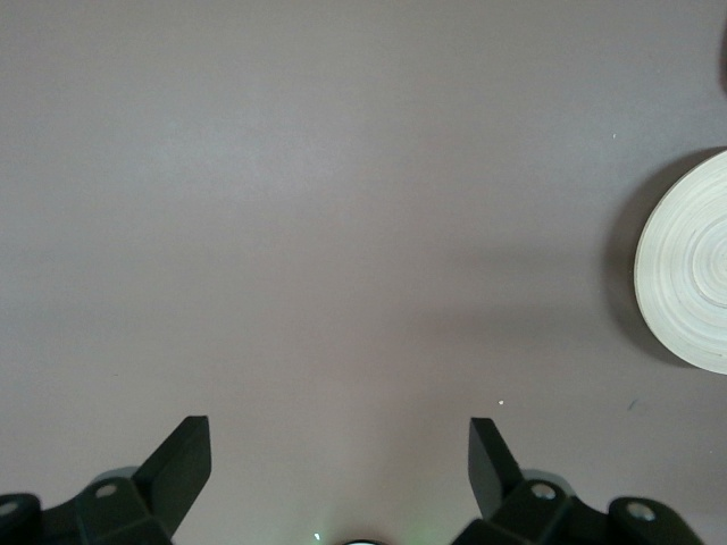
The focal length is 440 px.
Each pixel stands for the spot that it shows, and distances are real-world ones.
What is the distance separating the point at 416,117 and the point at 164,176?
0.355m

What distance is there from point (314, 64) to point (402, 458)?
0.574 metres

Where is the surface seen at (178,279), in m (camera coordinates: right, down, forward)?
(-0.272, 0.003, 0.634)

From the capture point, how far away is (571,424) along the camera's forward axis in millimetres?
641

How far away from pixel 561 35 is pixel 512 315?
14.42 inches

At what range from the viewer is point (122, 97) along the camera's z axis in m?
0.592

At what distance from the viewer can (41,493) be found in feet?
2.331

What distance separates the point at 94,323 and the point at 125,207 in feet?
0.600

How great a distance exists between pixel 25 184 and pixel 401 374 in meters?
0.602

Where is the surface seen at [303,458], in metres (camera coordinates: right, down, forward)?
(-0.097, 0.278, 0.674)

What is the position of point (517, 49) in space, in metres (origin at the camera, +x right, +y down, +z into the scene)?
(0.191, -0.290, 0.555)

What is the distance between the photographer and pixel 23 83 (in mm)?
596

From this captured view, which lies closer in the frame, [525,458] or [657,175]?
[657,175]

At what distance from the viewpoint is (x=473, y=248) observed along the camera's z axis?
60.3 cm

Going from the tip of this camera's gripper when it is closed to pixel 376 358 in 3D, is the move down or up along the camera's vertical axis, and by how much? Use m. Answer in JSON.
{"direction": "down", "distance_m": 0.055}

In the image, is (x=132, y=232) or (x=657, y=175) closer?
(x=657, y=175)

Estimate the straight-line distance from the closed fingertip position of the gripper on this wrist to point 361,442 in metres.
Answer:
0.534

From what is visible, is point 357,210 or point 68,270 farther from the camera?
point 68,270

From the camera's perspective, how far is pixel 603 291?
605 millimetres

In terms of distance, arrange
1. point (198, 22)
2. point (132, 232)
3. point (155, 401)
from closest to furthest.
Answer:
point (198, 22)
point (132, 232)
point (155, 401)

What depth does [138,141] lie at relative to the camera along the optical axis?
60.2cm

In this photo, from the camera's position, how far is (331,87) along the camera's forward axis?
1.889 ft

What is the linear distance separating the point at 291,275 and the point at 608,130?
0.464 metres

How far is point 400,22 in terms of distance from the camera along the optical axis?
0.557 m

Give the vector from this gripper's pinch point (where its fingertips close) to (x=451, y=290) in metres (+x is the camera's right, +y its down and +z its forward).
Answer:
(0.128, -0.045, 0.451)

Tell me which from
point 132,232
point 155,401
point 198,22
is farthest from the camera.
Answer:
point 155,401

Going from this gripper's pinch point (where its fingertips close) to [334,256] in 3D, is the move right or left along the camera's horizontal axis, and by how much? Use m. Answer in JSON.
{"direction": "left", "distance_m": 0.035}
